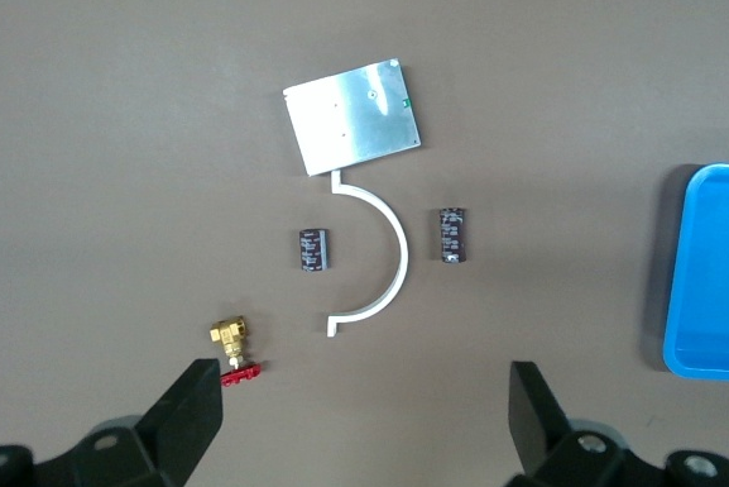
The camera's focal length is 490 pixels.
Looking down the gripper's axis, how far ahead of the tips is the white curved bracket? 40.2 cm
In gripper terms, how much left/right and up/down until the tool tip points at the white curved bracket? 5.5 cm left / 4.1 cm up
Is the gripper's aim off the silver metal plate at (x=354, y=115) by no more than 5 cm? Answer yes or no. no
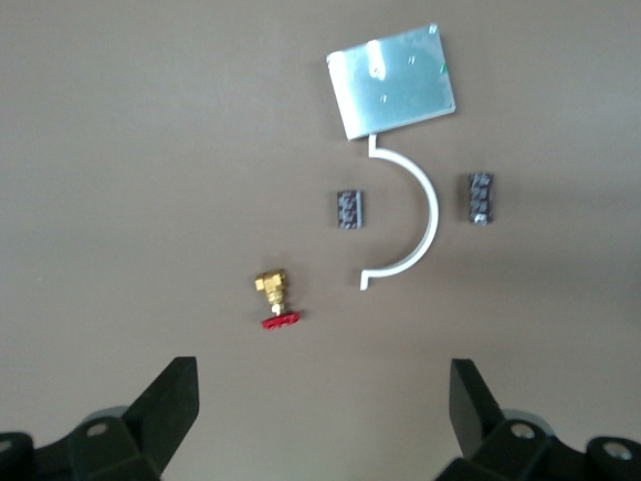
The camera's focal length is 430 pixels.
Looking down the gripper's axis, how far ahead of the tips is the white curved bracket? 37.2 cm
In gripper terms, how much left/right and up/down until the tool tip points at the silver metal plate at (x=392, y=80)? 5.8 cm right / 19.4 cm up
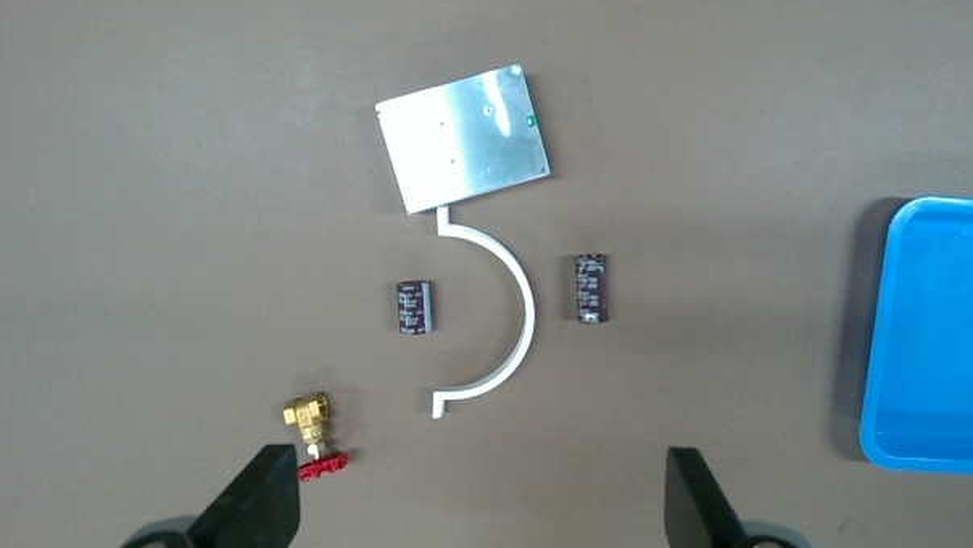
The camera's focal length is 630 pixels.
Looking down the gripper's axis, how far ahead of the tips is the silver metal plate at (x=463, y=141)? 38.7 cm
In gripper terms, how much left/right and up/down until the tool tip points at the silver metal plate? 4.0 cm left / 11.9 cm up
